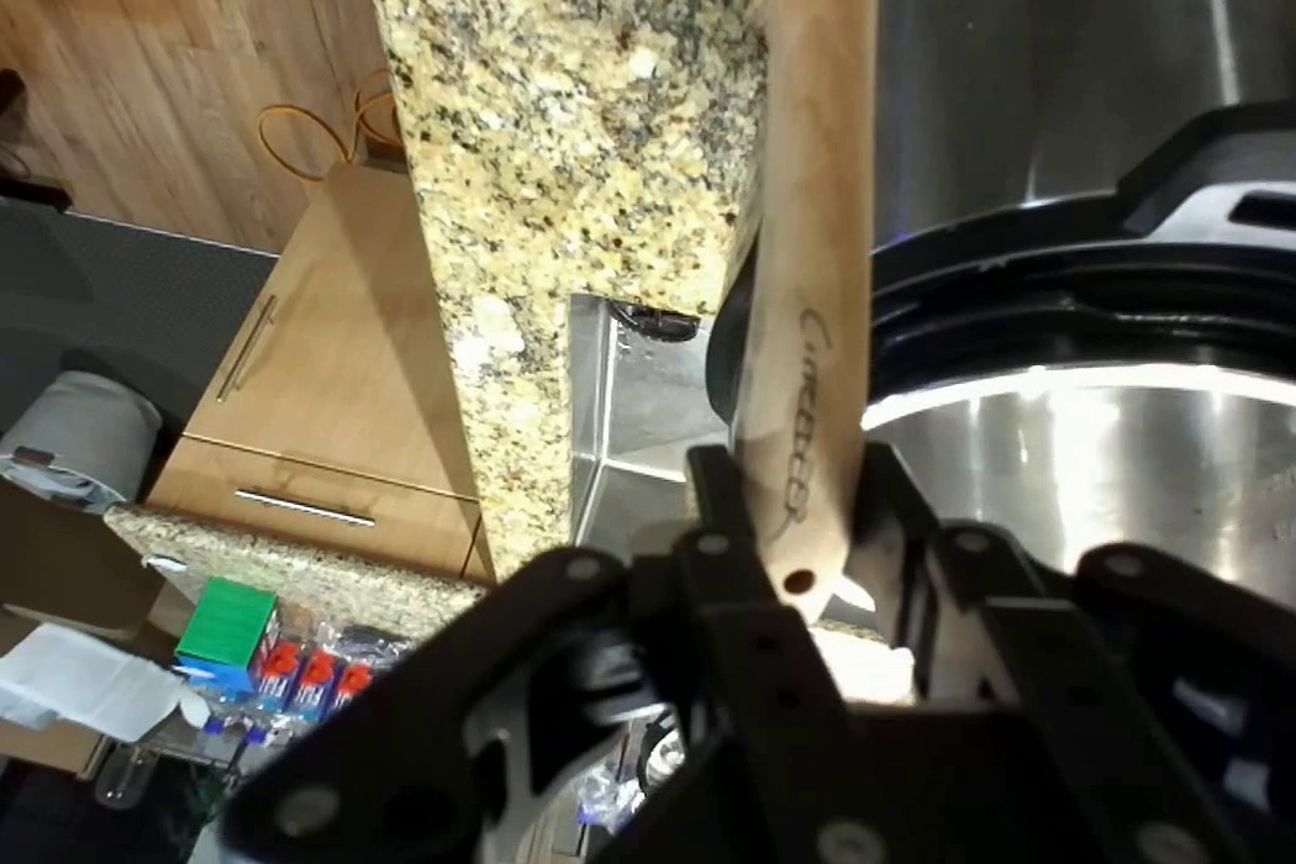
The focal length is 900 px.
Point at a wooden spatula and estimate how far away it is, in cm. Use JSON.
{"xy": [802, 378], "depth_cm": 15.8}
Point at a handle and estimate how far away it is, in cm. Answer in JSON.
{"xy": [248, 495], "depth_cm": 128.1}
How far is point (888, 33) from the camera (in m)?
0.301
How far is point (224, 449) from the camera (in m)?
1.331
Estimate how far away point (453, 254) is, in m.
0.575
